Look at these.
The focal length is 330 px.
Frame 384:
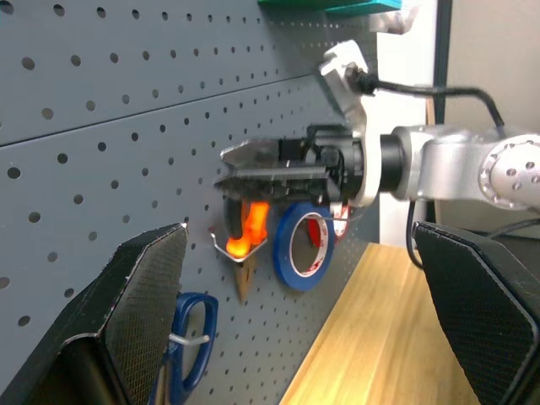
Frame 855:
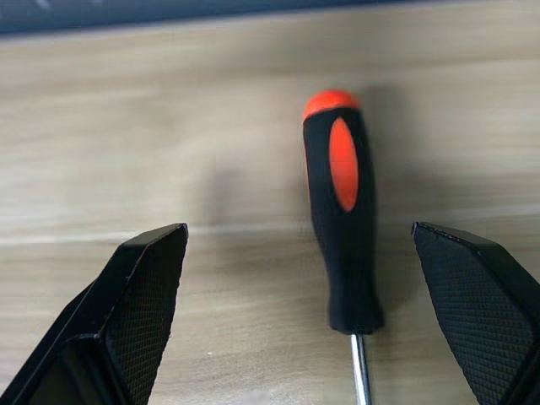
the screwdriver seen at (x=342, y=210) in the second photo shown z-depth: 12.0 cm.
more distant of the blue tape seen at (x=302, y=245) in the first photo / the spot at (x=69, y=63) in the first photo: The blue tape seen at (x=302, y=245) in the first photo.
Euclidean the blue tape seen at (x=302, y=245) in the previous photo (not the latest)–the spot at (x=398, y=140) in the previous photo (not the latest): 20.6 cm.
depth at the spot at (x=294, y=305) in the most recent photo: 12.6 cm.
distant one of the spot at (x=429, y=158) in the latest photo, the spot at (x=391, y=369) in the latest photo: The spot at (x=429, y=158) in the latest photo.
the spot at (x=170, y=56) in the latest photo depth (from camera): 16.4 cm.
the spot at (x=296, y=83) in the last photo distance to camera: 15.1 cm.
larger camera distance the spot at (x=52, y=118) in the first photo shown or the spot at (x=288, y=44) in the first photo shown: The spot at (x=288, y=44) in the first photo shown.
